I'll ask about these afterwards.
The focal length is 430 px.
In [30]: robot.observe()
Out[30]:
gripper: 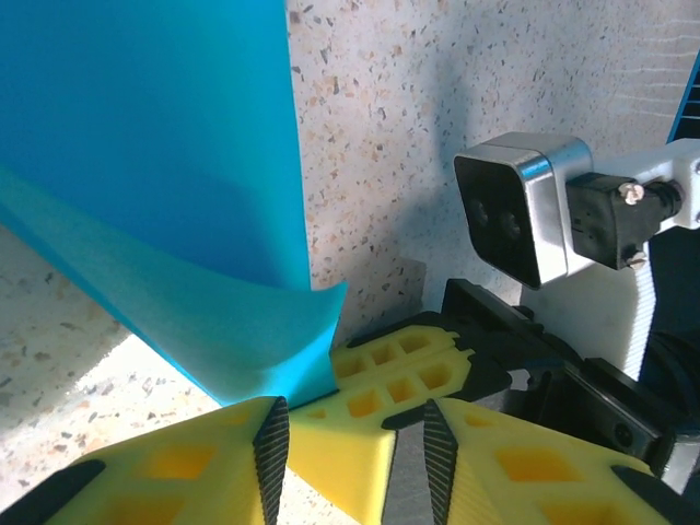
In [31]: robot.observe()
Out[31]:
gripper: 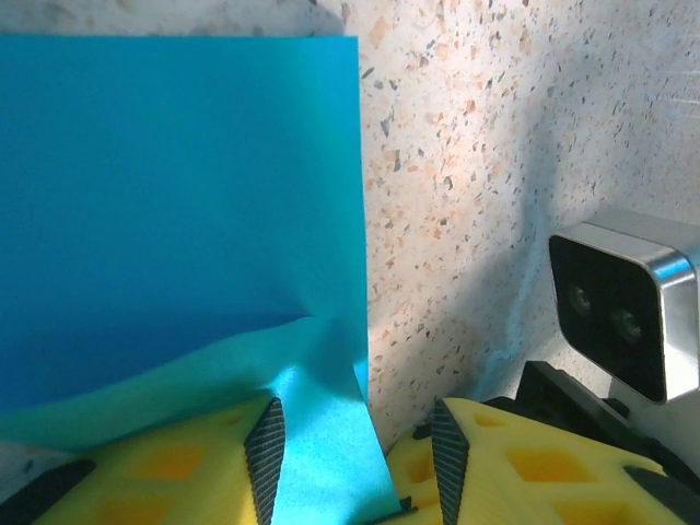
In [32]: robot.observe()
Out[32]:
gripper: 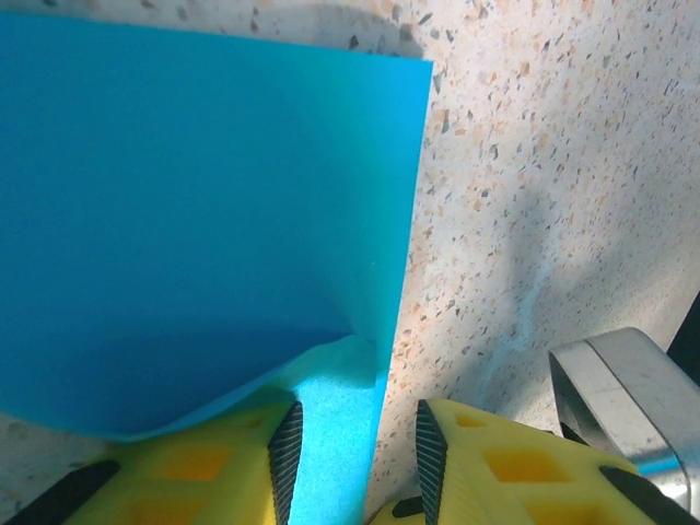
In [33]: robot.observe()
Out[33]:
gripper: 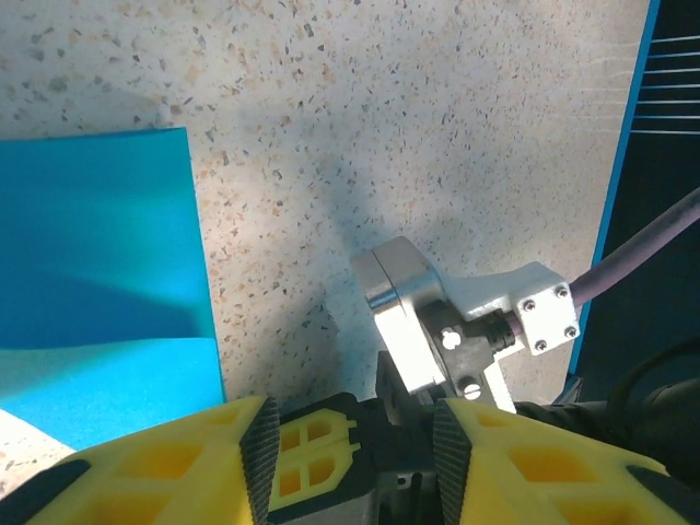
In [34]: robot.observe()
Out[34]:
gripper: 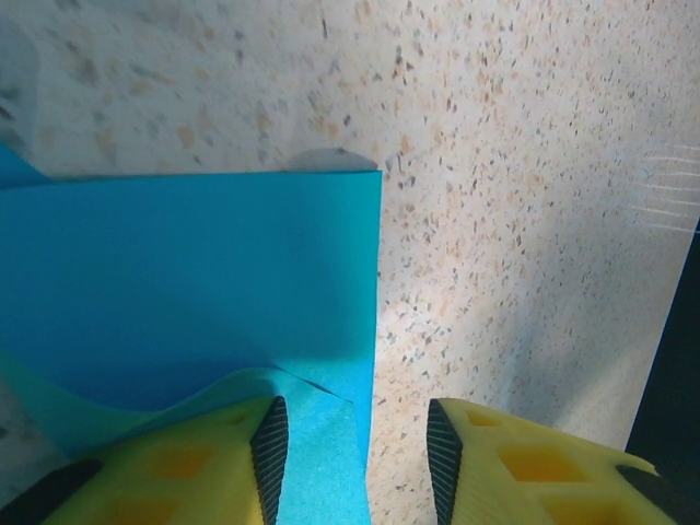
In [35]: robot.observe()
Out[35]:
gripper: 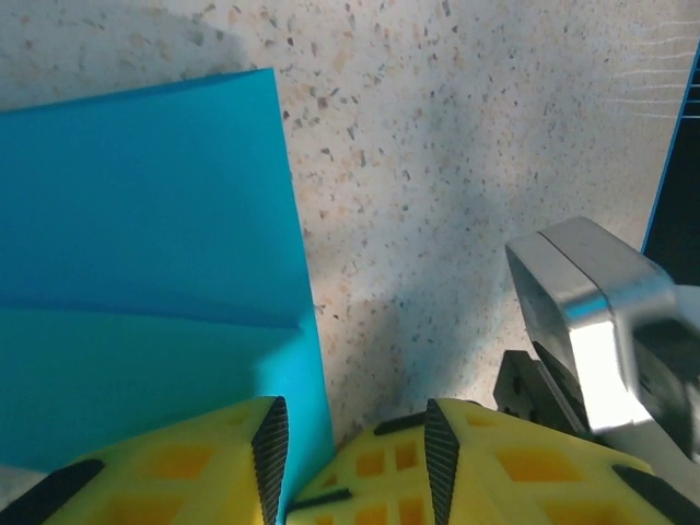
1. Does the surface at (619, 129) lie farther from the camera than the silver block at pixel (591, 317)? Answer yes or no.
Yes.
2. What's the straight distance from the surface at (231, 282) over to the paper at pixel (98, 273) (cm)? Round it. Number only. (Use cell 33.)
4
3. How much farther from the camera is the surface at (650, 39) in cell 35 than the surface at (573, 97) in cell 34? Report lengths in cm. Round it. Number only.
15
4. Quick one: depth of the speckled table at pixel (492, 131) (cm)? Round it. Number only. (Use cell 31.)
12
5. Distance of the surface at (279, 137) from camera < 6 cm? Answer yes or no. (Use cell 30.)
No.
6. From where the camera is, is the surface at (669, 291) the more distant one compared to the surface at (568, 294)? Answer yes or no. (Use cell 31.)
No.
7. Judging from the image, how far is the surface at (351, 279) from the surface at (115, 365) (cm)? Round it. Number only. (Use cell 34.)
5
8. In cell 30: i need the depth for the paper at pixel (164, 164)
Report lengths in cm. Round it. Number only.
9
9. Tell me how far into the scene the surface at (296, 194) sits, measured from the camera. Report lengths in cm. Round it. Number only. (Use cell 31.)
7
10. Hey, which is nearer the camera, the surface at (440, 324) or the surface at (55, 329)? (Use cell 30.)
surface at (55, 329)
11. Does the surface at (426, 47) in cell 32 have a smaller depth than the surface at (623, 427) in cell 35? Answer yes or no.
Yes.
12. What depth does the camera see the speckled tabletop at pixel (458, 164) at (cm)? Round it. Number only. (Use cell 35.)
16
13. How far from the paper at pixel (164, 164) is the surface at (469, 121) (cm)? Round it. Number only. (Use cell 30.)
13
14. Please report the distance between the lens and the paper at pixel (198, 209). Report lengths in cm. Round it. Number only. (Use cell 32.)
6
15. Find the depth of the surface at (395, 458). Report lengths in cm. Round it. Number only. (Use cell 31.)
13
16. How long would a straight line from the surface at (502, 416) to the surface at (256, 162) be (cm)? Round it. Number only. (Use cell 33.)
11
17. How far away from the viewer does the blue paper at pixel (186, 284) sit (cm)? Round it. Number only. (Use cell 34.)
7
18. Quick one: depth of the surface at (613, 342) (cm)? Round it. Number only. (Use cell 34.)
34
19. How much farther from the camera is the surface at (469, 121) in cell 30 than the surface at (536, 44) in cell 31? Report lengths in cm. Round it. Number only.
6
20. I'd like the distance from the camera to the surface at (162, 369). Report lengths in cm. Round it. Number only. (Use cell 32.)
6
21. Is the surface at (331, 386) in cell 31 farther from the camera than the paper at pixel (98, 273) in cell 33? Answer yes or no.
No.
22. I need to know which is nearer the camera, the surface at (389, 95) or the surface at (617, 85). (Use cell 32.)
surface at (389, 95)
